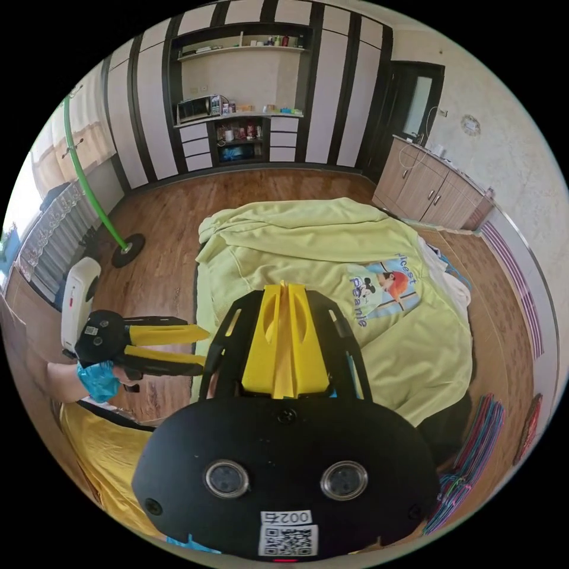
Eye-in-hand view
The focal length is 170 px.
From the viewpoint of this photo, the spot at (168,189) is 7 ft away.
The vector from the spot at (168,189) to the pale green sweatshirt @ (331,254) has a length of 10 ft.
Along the camera's viewing axis, the spot at (157,189) is 7 ft out.
Comparing how far the spot at (334,166) and the pale green sweatshirt @ (331,254) are from the camera, the farther is the spot at (334,166).
